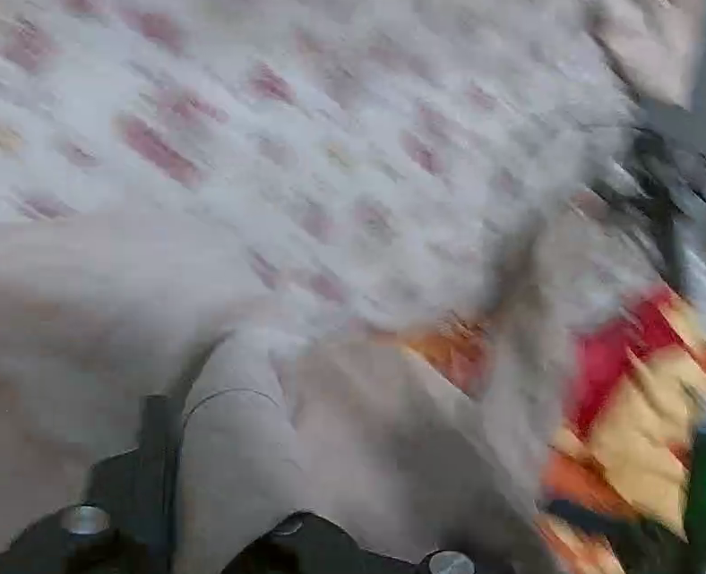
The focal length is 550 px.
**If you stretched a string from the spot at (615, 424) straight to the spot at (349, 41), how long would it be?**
425 mm

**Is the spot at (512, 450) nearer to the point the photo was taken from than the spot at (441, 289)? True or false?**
true

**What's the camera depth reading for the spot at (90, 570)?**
66 mm

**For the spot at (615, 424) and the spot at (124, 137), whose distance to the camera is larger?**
the spot at (615, 424)

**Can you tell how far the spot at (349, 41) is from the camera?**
417 mm

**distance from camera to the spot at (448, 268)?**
526 mm

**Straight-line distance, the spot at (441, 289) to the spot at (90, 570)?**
485 mm

